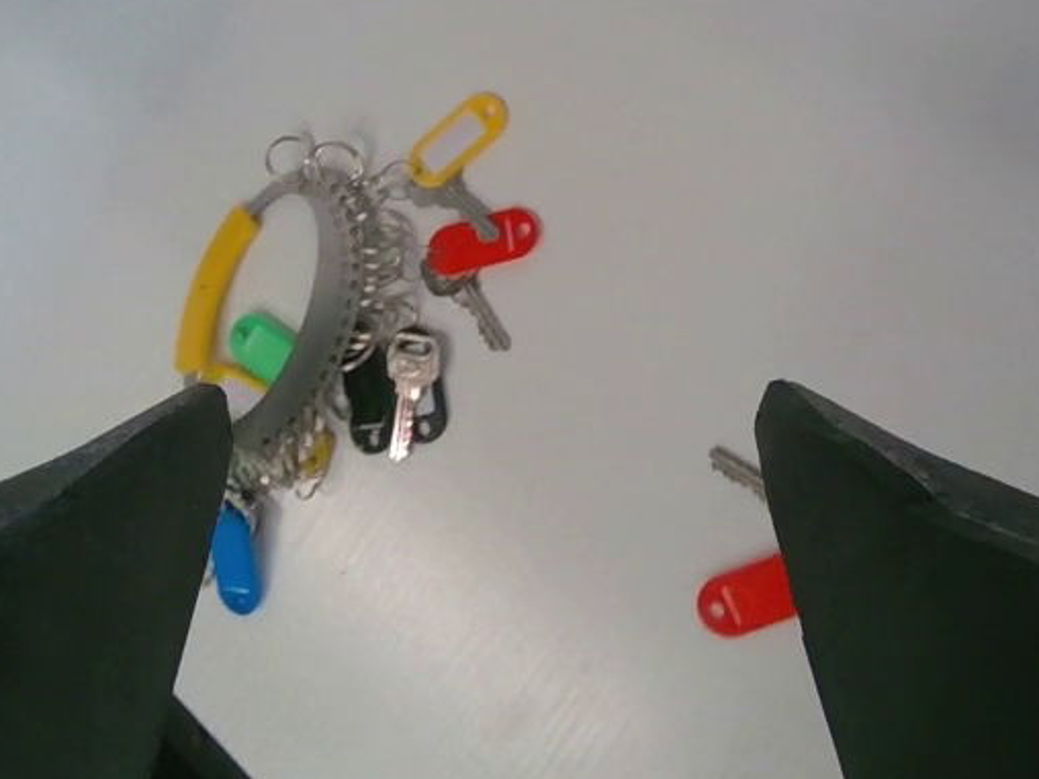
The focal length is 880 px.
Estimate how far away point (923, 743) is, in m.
0.092
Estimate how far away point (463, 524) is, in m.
0.354
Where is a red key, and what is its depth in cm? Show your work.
Position in the image: (461, 254)
Edge pixels: (428, 257), (539, 226)
Size in the image = sqrt((539 - 428)^2 + (257 - 226)^2) = 115 px
True size ≈ 4.8 cm
Depth = focal length * true size / size in the image = 880 * 4.8 / 115 = 36.7 cm
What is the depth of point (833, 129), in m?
0.317
